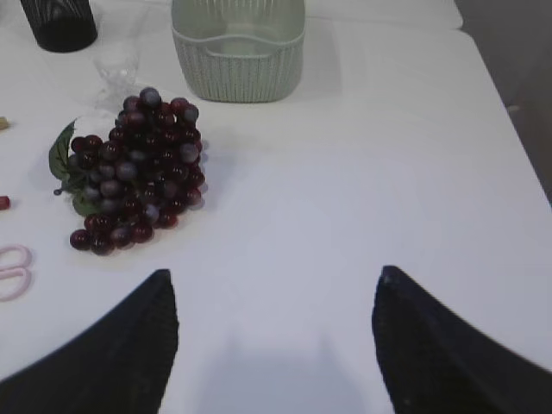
lateral correction for the red glue pen @ [4, 203]: 25 centimeters left
camera range to the red glue pen @ [4, 203]: 40 centimeters
